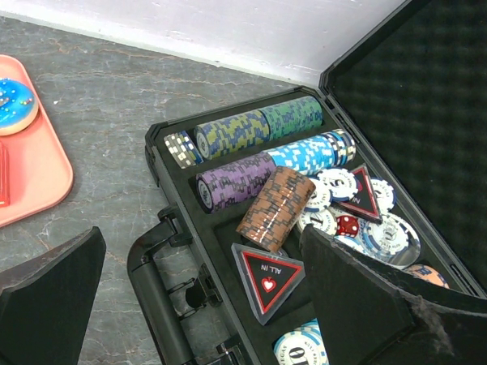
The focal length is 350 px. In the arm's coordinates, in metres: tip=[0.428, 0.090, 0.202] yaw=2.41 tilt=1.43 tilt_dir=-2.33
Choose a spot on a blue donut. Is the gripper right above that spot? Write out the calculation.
Blue donut: pixel (1, 105)
Spot straight below the gripper: (173, 317)
Gap right in the image ≈ -0.187 m
Gap up in the image ≈ 0.201 m
Image right, in the arm's axes = (cos(yaw), sin(yaw)) = (cos(2.41), sin(2.41)) = (-0.744, 0.668)
Image up, in the arm's axes = (-sin(yaw), cos(yaw)) = (-0.668, -0.744)
Move = gap right · image right + gap up · image up = -0.187 · (-0.744, 0.668) + 0.201 · (-0.668, -0.744) = (0.005, -0.274) m
New position = tip + move = (0.428, 0.090) + (0.005, -0.274) = (0.433, -0.184) m
Distance to move = √(0.005² + (-0.274)²) = 0.274 m
Lined up (within 0.02 m)? 0.274 ≥ 0.02, so no
